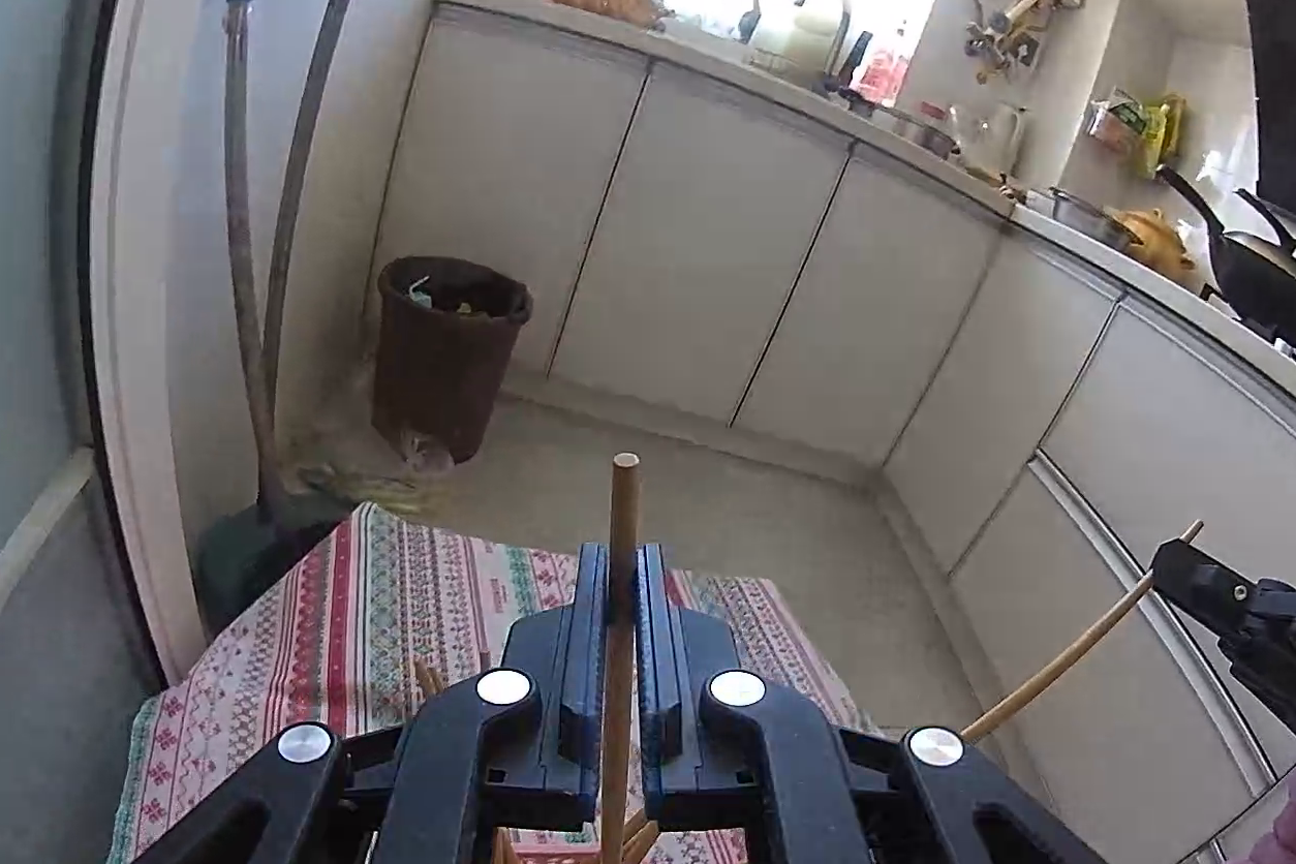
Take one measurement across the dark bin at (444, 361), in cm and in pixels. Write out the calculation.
True size ~ 21.2 cm
Opposite edges: (377, 344), (505, 370)
Size in the image = sqrt((505 - 377)**2 + (370 - 344)**2) = 131 px
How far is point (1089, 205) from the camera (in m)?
0.982
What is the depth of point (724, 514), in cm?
122.5
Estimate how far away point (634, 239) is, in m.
1.140
